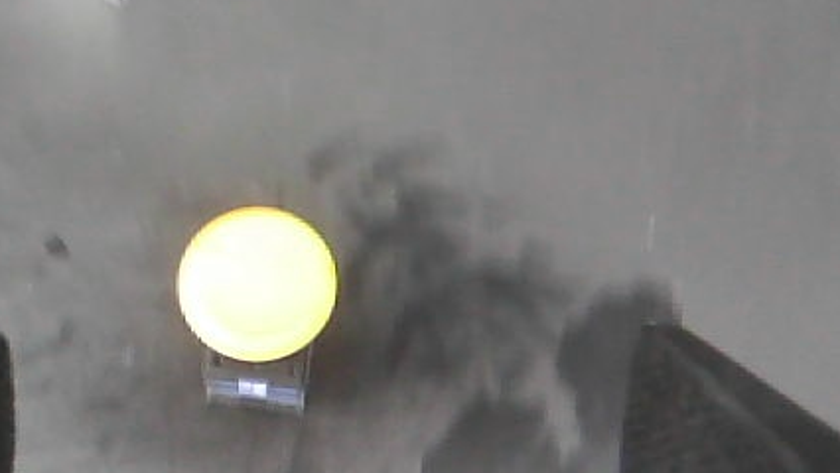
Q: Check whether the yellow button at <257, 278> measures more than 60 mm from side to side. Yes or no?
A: no
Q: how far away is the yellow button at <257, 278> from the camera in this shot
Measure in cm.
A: 24.2 cm
